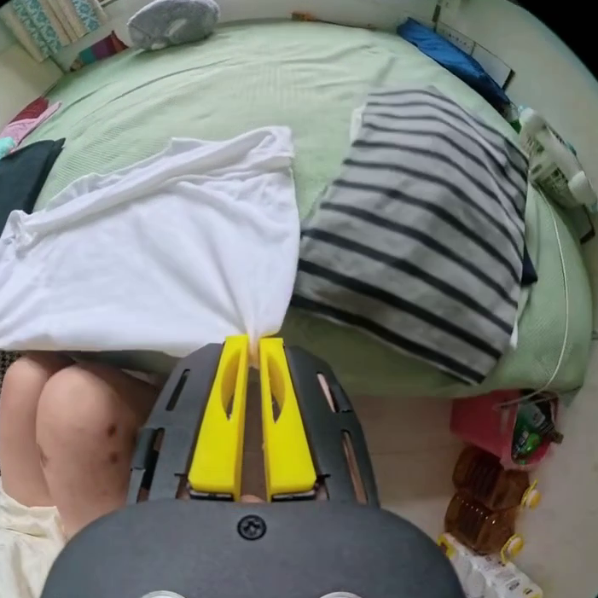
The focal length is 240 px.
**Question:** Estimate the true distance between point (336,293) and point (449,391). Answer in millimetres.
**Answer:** Close to 233 mm.

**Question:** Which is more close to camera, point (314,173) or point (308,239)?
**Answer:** Pretty sure it's point (308,239).

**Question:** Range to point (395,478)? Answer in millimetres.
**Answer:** Roughly 660 mm from the viewpoint.

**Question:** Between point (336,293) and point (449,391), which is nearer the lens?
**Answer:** That's point (336,293).

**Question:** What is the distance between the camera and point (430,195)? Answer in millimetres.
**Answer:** The depth is 237 mm.

